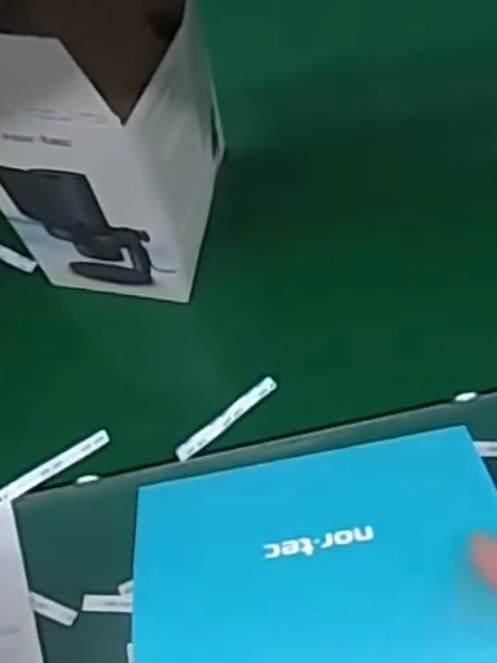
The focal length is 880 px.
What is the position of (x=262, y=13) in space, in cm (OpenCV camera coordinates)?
(1.3, -29.6, 80.9)

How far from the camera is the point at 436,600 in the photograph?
326 millimetres

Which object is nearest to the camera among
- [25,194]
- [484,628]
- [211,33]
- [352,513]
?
[484,628]

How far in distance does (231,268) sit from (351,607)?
531 millimetres

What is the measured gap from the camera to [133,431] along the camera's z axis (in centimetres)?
82.4

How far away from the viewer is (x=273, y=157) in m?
0.83

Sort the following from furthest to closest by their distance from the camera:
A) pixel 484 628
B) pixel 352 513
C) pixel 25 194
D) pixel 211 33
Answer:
pixel 211 33 > pixel 25 194 > pixel 352 513 > pixel 484 628

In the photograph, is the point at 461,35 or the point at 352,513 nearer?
the point at 352,513

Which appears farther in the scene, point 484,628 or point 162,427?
point 162,427

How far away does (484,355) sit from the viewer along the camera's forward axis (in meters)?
0.82

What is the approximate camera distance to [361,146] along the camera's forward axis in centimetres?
83.5

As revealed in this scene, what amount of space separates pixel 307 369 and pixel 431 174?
221 mm

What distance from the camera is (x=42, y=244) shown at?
0.65 meters

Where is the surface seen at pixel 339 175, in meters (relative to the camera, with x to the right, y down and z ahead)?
(0.088, -0.150, 0.840)

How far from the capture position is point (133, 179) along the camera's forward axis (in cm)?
54.2

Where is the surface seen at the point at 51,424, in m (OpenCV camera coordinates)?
(-0.180, 0.084, 0.810)

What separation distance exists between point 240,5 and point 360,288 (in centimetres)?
28.7

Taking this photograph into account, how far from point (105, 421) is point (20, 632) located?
26.2 cm

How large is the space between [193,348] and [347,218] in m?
0.19

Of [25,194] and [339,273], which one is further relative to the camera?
[339,273]

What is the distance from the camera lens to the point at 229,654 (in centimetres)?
32.5

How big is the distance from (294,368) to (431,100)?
11.20 inches

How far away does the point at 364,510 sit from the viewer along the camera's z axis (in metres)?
0.35
